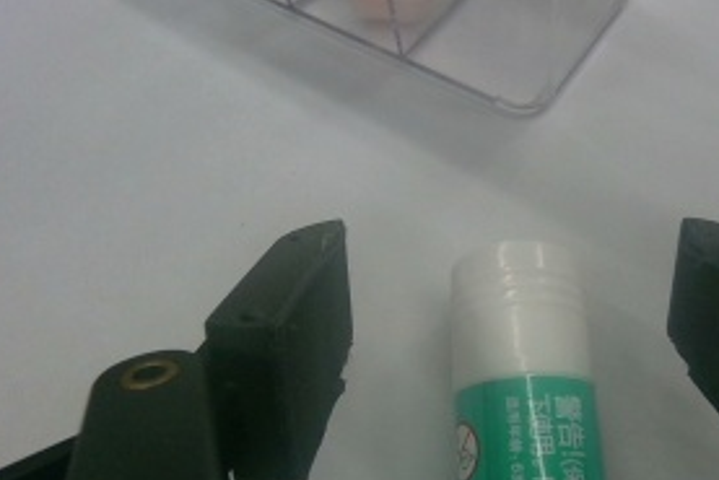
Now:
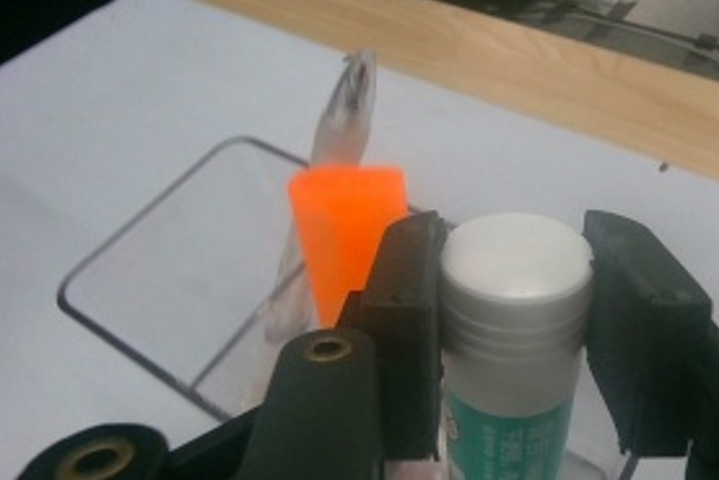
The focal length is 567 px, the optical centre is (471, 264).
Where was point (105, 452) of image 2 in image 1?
on the gripper
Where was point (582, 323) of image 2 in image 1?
on the gripper
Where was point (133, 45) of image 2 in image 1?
out of view
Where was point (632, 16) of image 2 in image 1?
out of view
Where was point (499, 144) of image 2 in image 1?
out of view
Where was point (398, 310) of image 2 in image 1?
on the gripper
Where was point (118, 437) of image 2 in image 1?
on the gripper
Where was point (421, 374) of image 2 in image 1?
on the gripper
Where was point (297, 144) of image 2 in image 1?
out of view
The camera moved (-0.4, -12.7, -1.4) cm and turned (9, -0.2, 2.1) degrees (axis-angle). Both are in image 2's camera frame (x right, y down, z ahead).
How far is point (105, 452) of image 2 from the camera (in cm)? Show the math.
Match in image 1: it moves with the camera, so can't triangulate
Estimated depth ≈ 5.9 cm
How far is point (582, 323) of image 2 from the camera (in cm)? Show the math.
Match in image 1: it moves with the camera, so can't triangulate
Estimated depth ≈ 9.3 cm
